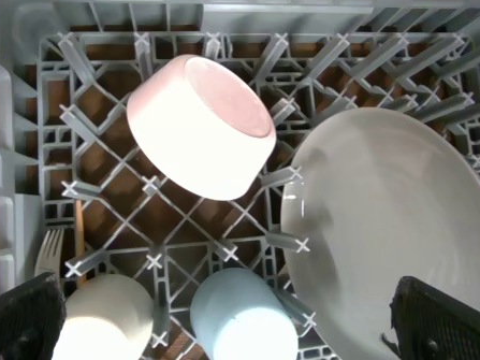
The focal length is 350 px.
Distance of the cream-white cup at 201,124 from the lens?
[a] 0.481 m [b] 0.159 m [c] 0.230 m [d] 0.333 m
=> c
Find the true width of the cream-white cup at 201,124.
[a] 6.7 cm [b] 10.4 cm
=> b
